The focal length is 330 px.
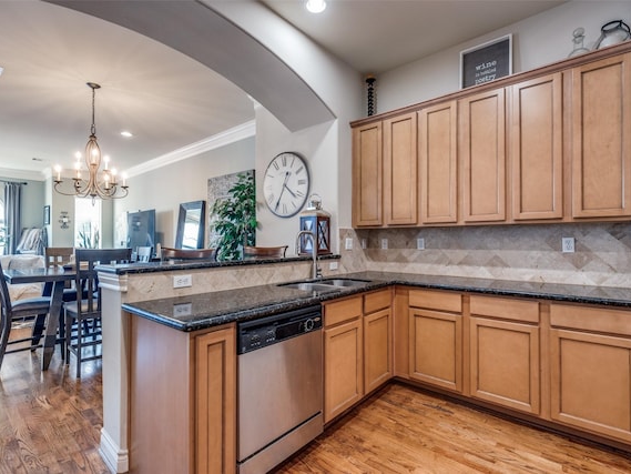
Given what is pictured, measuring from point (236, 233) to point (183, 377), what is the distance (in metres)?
2.96

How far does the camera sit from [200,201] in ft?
18.6

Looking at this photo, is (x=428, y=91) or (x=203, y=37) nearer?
(x=203, y=37)

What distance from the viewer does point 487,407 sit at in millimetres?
2394

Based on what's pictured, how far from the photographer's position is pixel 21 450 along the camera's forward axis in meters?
1.98

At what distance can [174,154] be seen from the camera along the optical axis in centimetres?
641

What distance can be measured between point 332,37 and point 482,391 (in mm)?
3116

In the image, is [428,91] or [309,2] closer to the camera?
[309,2]

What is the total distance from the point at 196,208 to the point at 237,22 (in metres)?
3.88

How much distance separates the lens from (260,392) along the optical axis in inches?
64.5

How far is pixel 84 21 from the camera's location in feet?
8.25

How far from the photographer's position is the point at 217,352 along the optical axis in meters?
1.46

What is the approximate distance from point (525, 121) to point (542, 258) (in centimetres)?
108

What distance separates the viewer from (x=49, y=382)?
9.56ft

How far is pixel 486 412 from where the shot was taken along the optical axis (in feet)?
7.82

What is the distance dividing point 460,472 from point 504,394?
733mm

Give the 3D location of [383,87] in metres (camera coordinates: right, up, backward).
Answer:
(0.73, 1.62, -3.53)

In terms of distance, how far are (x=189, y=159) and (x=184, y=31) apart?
4.07 meters

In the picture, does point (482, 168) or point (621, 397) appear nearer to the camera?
point (621, 397)

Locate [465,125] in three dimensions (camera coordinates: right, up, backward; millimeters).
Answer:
(1224, 907, -2664)

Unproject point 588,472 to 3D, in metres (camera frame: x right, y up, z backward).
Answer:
(1.48, -1.28, -1.77)

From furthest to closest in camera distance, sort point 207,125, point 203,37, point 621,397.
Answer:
1. point 207,125
2. point 203,37
3. point 621,397

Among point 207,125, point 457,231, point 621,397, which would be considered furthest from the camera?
point 207,125
